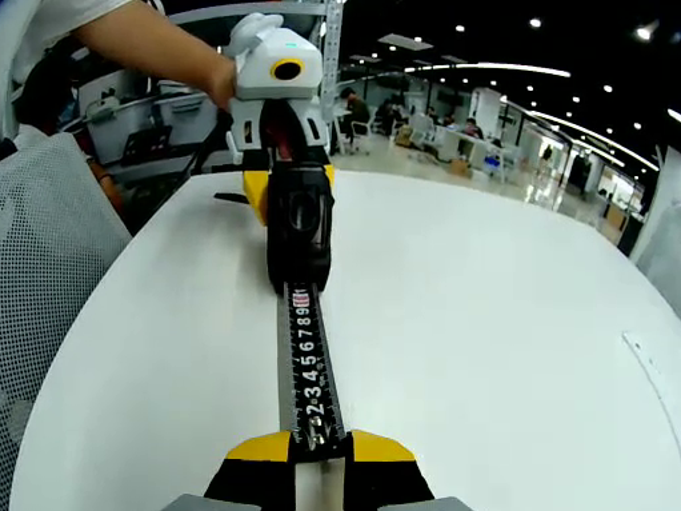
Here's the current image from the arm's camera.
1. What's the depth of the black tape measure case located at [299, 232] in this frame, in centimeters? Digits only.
19.8
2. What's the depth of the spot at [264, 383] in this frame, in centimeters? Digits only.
14.6
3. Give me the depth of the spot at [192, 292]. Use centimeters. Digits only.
20.7
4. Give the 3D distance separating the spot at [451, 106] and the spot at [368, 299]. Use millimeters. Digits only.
6114
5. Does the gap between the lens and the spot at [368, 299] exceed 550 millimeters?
Nope
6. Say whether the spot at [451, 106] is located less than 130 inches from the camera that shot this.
Nope
